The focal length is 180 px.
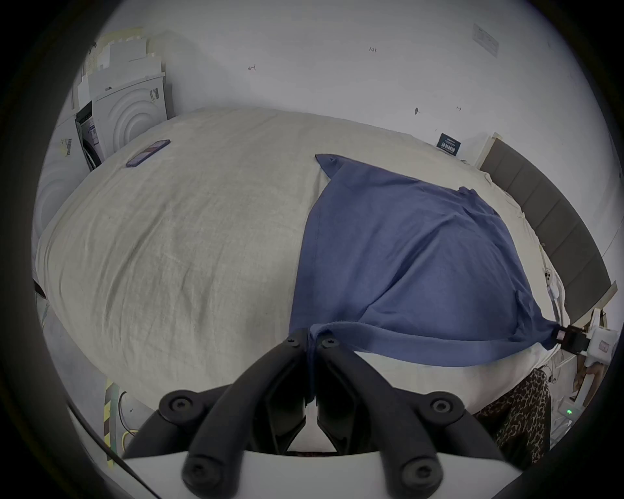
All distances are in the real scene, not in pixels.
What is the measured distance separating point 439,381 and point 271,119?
0.887 meters

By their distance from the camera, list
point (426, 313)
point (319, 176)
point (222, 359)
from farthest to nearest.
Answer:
point (319, 176) → point (426, 313) → point (222, 359)

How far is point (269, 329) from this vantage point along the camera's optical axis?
6.64 inches

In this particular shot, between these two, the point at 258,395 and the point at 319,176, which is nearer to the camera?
the point at 258,395

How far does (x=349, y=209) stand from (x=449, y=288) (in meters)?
0.205

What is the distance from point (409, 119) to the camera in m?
0.822

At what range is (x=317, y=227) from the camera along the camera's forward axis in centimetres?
25.8

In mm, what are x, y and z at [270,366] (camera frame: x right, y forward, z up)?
(-18, 68, -51)

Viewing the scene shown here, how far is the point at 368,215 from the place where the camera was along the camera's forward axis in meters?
0.289

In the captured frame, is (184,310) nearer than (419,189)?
Yes

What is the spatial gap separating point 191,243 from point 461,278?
417 millimetres

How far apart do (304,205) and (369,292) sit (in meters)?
0.166

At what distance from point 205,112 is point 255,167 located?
0.848 m

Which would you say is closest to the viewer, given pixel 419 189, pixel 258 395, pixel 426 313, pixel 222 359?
pixel 258 395

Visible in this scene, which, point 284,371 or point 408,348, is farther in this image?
point 408,348

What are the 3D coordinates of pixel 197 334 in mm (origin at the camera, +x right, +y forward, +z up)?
(-116, 149, -85)

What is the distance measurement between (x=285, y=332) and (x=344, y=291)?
0.265ft

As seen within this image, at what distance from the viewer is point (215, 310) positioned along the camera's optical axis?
0.169 meters

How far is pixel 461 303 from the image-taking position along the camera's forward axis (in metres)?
0.214

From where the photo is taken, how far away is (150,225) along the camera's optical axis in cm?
21.6

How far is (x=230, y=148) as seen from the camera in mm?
387

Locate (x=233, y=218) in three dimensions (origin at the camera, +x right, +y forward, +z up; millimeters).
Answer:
(-114, 249, 46)

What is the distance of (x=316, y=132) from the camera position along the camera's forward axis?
53.5 centimetres
